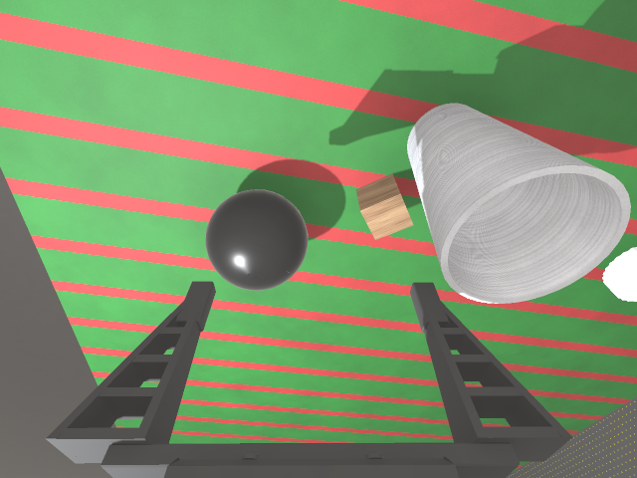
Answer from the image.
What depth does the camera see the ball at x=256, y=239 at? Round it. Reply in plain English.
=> Around 20 centimeters.
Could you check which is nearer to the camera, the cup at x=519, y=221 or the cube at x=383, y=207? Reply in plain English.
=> The nearer one is the cup.
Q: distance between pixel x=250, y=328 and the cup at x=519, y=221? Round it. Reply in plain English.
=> Around 28 centimeters.
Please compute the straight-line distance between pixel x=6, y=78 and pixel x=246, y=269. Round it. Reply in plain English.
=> About 19 centimeters apart.
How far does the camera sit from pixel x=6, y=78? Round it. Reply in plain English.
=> I'd say 20 centimeters.
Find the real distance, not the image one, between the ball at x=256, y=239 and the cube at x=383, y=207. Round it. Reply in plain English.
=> I get 9 centimeters.
